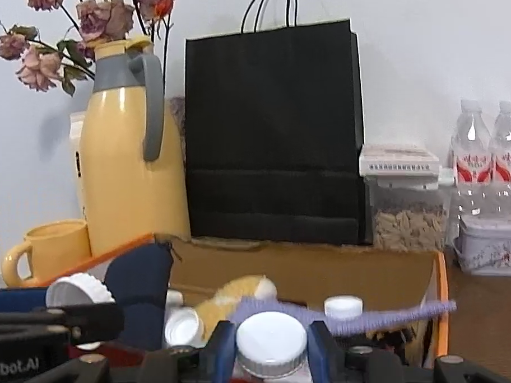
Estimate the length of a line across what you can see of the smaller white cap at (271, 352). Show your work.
Actual span ≈ 2.3 cm
Edges: (271, 312), (271, 381)
Span in pixels = 381 - 312 = 69 px
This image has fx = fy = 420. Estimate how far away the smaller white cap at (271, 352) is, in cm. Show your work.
Distance = focal length · actual span / span in pixels = 420 · 2.3 / 69 = 14.0 cm
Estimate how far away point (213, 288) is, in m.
0.479
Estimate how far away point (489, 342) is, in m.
0.338
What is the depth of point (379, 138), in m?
0.623
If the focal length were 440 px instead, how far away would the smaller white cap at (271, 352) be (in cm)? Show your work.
Distance = focal length · actual span / span in pixels = 440 · 2.3 / 69 = 14.7 cm
